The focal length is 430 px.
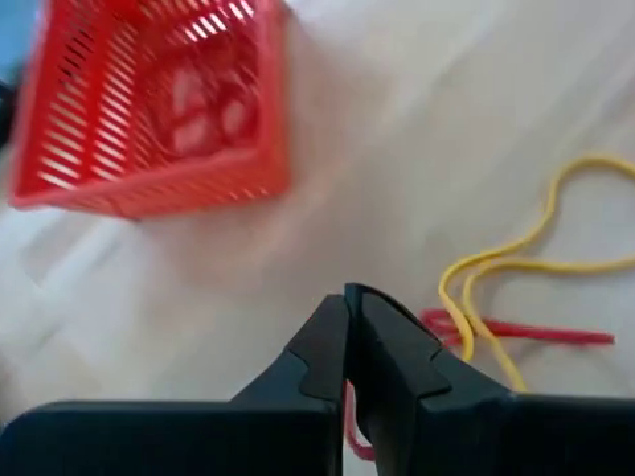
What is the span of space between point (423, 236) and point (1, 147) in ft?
0.837

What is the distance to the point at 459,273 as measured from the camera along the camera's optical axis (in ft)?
0.548

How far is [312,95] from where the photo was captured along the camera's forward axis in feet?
0.696

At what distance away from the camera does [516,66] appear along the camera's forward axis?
0.188m

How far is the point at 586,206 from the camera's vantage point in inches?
6.39

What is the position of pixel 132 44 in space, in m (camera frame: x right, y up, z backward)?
(-0.107, 0.112, -0.246)

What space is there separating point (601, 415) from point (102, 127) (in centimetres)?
23.1

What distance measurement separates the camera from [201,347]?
187 mm

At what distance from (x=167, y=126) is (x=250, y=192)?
7.4 centimetres

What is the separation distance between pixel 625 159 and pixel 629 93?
29mm

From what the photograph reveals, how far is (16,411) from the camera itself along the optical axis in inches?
7.96

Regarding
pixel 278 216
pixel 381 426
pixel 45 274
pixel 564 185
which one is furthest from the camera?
pixel 45 274

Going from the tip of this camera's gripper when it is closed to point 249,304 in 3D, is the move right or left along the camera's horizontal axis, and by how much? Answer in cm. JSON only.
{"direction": "left", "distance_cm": 3.9}

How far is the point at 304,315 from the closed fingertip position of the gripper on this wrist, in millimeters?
72

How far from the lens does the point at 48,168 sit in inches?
7.16

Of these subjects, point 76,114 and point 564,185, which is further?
point 76,114

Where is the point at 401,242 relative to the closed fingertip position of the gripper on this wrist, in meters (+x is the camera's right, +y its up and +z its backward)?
(0.026, 0.018, -0.068)

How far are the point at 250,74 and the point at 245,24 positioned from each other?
3.4cm

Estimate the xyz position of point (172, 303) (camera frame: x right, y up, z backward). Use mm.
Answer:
(-67, -30, -197)

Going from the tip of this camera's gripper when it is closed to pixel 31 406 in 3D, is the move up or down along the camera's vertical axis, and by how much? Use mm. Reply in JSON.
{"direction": "down", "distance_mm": 61}

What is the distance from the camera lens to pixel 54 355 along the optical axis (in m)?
0.206

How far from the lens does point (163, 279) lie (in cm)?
20.3

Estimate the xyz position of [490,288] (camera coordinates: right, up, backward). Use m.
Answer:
(0.066, -0.019, -0.163)

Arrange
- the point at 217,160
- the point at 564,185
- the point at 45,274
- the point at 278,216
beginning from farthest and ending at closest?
the point at 45,274, the point at 278,216, the point at 564,185, the point at 217,160

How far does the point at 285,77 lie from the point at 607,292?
0.172m

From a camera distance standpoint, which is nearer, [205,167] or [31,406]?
[205,167]

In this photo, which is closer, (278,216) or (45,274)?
(278,216)
